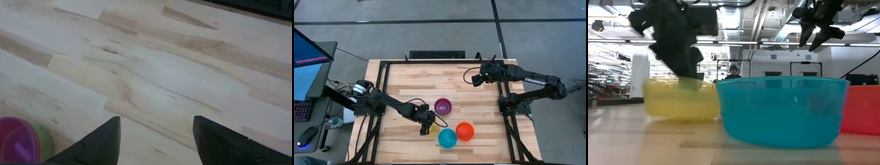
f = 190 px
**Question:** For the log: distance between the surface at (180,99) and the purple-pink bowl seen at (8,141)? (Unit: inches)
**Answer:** 12.2

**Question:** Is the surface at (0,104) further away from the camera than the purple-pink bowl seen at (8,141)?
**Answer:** yes

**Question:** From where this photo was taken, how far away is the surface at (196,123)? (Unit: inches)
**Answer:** 4.0

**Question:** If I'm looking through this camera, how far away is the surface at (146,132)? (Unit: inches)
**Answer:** 12.1

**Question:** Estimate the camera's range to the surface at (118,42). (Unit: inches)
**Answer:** 14.2

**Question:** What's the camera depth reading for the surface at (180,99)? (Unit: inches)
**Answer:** 12.3

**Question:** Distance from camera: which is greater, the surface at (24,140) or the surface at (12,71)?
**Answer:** surface at (12,71)

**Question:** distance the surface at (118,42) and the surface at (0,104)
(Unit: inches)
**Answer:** 10.7

